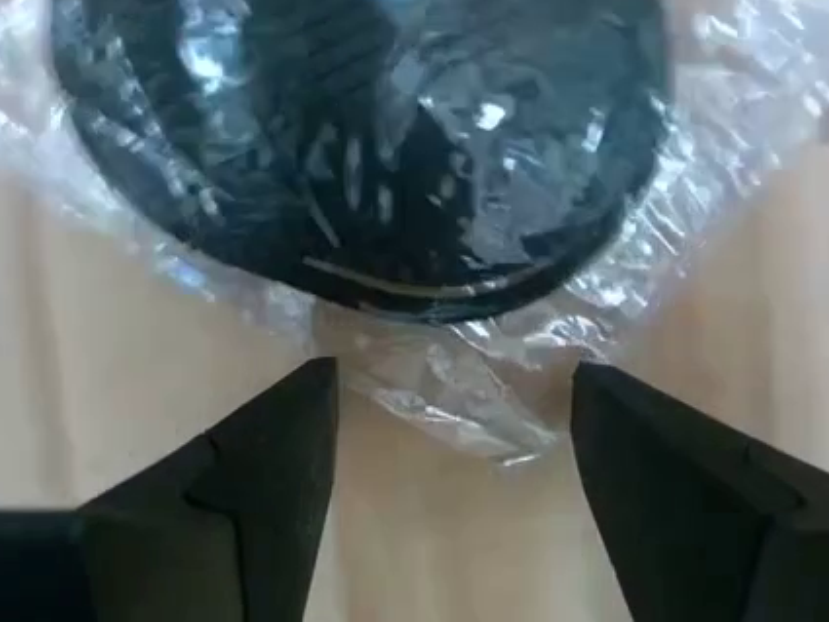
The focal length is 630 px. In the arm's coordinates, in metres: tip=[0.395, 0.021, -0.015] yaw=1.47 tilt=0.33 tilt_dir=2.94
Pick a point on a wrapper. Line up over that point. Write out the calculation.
Wrapper: at (455, 379)
Going straight down, the gripper lands at: (454, 382)
Error right in the image ≈ 0.000 m
Error up in the image ≈ 0.002 m
Image right, in the arm's axes = (cos(yaw), sin(yaw)) = (cos(1.47), sin(1.47)) = (0.101, 0.995)
Image up, in the arm's axes = (-sin(yaw), cos(yaw)) = (-0.995, 0.101)
Move = error right * image right + error up * image up = 0.000 * (0.101, 0.995) + 0.002 * (-0.995, 0.101) = (-0.002, 0.000) m
Goal = tip + move = (0.395, 0.021) + (-0.002, 0.000) = (0.393, 0.021) m
Distance to move = sqrt((-0.002)^2 + 0.000^2) = 0.002 m
Lined up already (within 0.02 m)? 0.002 < 0.02, so yes
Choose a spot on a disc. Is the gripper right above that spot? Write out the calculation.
Disc: at (357, 96)
Going straight down, the gripper lands at: (454, 382)
Error right in the image ≈ -0.017 m
Error up in the image ≈ 0.046 m
Image right, in the arm's axes = (cos(yaw), sin(yaw)) = (cos(1.47), sin(1.47)) = (0.101, 0.995)
Image up, in the arm's axes = (-sin(yaw), cos(yaw)) = (-0.995, 0.101)
Move = error right * image right + error up * image up = -0.017 * (0.101, 0.995) + 0.046 * (-0.995, 0.101) = (-0.047, -0.012) m
Goal = tip + move = (0.395, 0.021) + (-0.047, -0.012) = (0.348, 0.009) m
Distance to move = sqrt((-0.047)^2 + (-0.012)^2) = 0.049 m
Lined up (within 0.02 m)? 0.049 >= 0.02, so no
